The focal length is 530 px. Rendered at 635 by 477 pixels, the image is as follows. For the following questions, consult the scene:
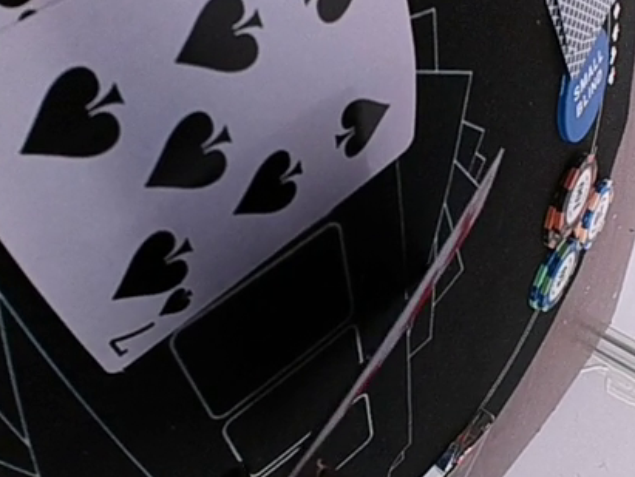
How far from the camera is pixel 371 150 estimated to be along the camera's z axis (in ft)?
0.365

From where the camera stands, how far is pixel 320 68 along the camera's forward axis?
92 mm

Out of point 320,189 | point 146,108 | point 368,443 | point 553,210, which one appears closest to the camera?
point 146,108

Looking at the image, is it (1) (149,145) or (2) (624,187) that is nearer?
(1) (149,145)

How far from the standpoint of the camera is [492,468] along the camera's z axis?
0.404m

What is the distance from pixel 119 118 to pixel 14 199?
0.75 inches

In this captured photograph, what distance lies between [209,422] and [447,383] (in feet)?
0.415

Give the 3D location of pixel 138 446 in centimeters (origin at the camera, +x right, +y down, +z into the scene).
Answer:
(-3.8, 4.5, 10.3)

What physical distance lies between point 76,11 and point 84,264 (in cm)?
3.8

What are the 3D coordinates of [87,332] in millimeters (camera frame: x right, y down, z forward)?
(-38, 16, 81)

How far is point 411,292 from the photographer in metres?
0.153

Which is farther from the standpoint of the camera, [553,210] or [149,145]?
[553,210]

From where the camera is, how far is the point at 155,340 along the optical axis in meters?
0.093

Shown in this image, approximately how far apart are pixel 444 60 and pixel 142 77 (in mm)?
76

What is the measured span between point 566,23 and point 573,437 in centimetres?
54.7

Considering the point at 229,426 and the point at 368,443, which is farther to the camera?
the point at 368,443

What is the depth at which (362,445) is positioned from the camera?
180 mm

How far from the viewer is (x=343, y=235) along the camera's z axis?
119mm

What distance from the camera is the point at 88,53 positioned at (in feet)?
0.205

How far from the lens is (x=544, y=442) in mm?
552

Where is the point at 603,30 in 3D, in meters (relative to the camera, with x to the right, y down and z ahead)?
(0.118, -0.082, 0.180)

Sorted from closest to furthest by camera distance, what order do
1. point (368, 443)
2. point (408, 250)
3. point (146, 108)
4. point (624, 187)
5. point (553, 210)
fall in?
point (146, 108) < point (408, 250) < point (368, 443) < point (553, 210) < point (624, 187)

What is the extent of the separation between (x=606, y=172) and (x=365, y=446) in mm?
201
